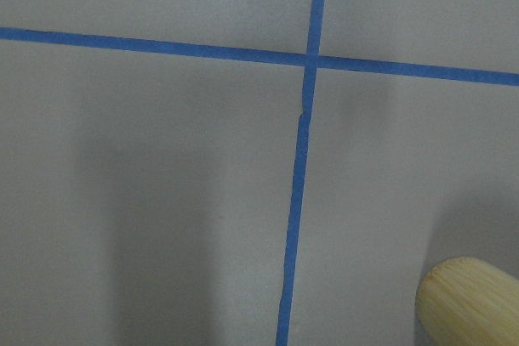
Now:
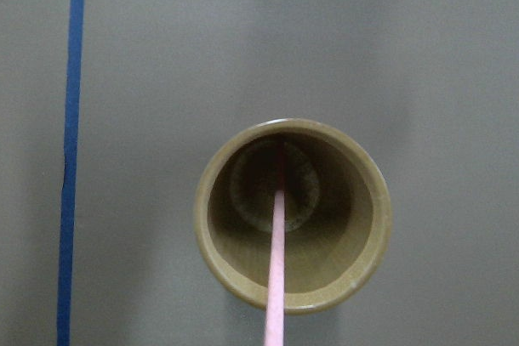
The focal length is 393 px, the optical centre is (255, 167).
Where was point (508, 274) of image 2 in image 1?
out of view
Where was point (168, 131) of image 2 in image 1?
[373, 255]
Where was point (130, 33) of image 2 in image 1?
[346, 173]
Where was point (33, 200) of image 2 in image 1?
[256, 309]
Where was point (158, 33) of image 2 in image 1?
[370, 173]
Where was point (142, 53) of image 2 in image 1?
[355, 190]
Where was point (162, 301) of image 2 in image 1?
out of view
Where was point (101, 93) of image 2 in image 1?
[319, 223]
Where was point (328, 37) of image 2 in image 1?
[516, 180]
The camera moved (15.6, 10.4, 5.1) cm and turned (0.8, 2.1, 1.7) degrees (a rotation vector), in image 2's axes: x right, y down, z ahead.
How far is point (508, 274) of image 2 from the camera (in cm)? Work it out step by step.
Match in image 1: out of view, so can't triangulate
Estimated depth: about 30.2 cm
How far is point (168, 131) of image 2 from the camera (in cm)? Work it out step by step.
Match in image 1: (373, 255)
Lens distortion: small
With the camera's turn undone = (373, 255) rotated by (-0.8, -2.1, -1.7) degrees = (360, 257)
Parallax in x = 360 - 168 = 192 px
Pixels from centre = 360 - 255 = 105 px
Depth = (focal length * move right - pixels from centre * move ahead) / parallax = (393 * 15.6 - 105 * 5.1) / 192 = (6130.8 - 535.5) / 192 = 5595.3 / 192 = 29.1 cm
